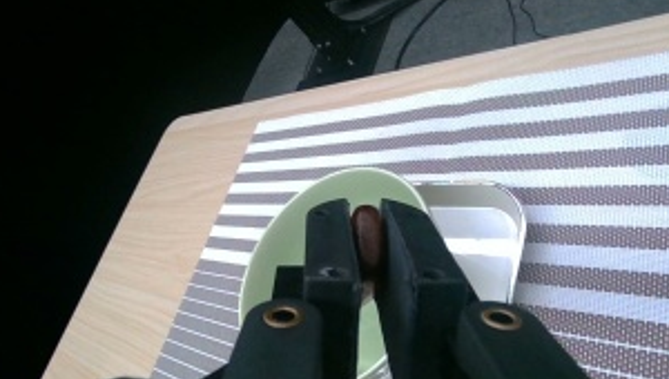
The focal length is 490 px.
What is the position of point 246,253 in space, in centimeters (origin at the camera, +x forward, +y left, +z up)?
(40.8, 7.5, -5.4)

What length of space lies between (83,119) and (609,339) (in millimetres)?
1211

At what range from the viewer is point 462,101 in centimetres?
34.5

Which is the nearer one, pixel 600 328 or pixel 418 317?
pixel 418 317

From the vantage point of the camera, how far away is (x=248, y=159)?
1.574ft

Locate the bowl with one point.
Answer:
(282, 259)

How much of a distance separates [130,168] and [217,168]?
0.85 meters

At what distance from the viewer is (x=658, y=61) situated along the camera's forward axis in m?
0.27

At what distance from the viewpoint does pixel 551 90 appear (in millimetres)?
306

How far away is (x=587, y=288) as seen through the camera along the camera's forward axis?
23.6 centimetres

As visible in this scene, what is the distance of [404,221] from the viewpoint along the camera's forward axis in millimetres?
95

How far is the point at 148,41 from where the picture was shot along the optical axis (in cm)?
130.1

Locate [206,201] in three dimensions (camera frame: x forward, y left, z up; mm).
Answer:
(489, 131, -13)

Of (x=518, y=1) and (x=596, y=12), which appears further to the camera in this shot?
(x=518, y=1)

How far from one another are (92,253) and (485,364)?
4.196 ft

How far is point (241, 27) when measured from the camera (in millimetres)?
1575

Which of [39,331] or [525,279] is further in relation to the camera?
[39,331]

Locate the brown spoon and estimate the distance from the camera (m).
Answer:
[369, 237], 0.101 m

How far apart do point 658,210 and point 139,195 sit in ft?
1.75
